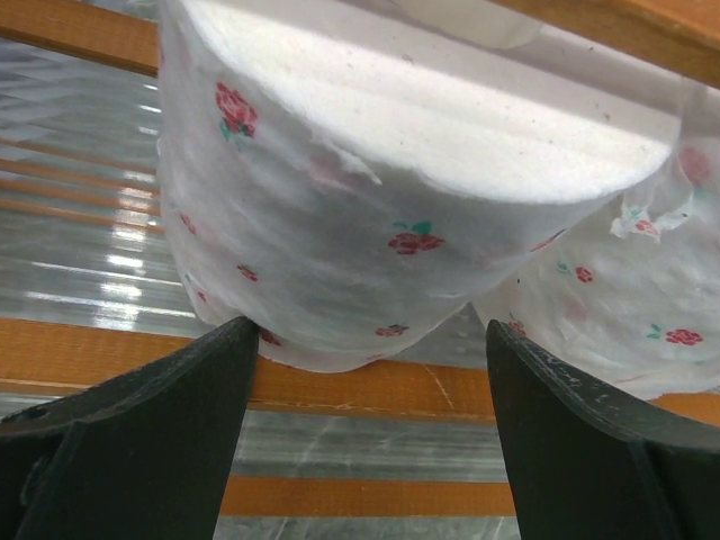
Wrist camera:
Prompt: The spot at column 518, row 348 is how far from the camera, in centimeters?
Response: roughly 11.5 centimeters

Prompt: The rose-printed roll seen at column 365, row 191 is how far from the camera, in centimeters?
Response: roughly 7.7 centimeters

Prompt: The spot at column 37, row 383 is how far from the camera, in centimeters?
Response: roughly 14.2 centimeters

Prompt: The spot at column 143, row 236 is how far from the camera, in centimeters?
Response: roughly 31.5 centimeters

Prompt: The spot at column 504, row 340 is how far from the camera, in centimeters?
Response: roughly 12.5 centimeters

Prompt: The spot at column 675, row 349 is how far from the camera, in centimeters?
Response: roughly 14.4 centimeters

